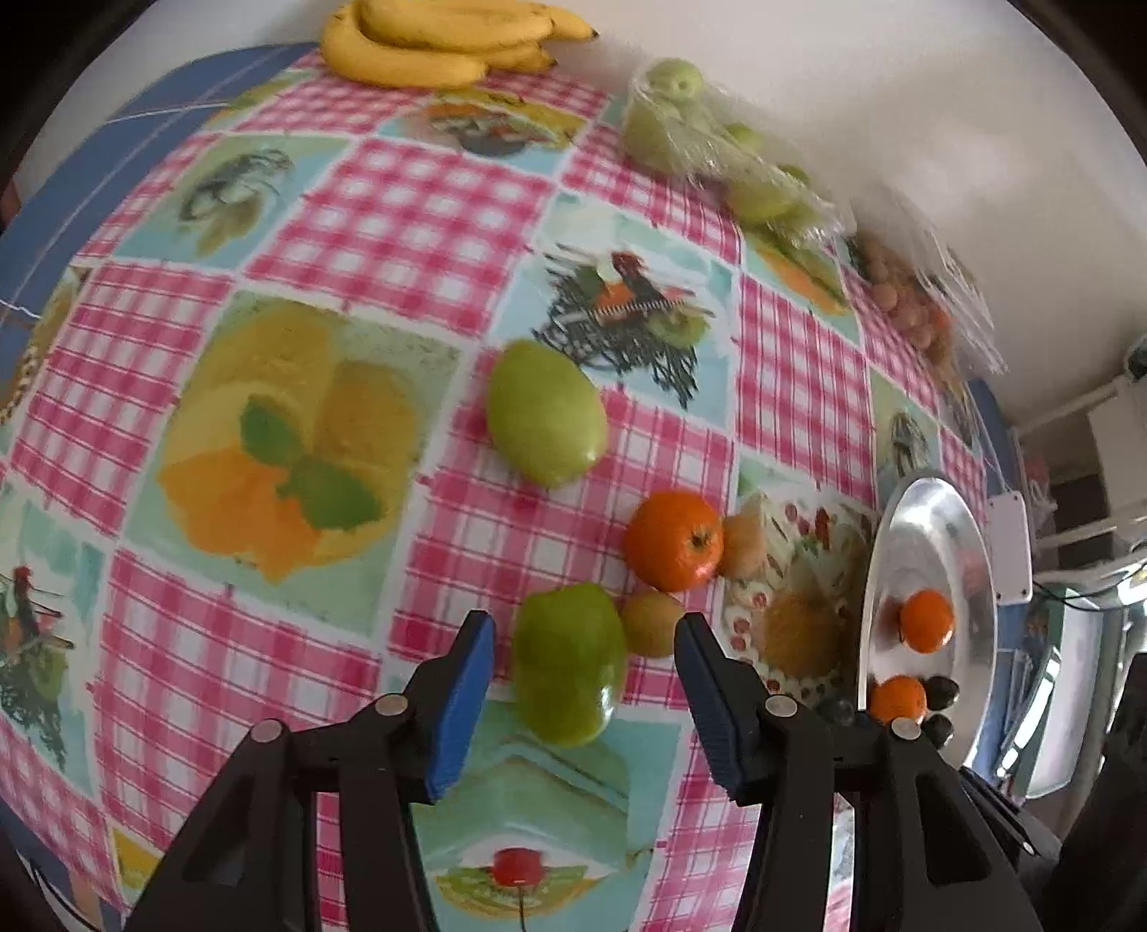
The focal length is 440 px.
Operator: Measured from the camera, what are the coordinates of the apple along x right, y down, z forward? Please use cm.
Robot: (-1.1, -2.8, 13.6)
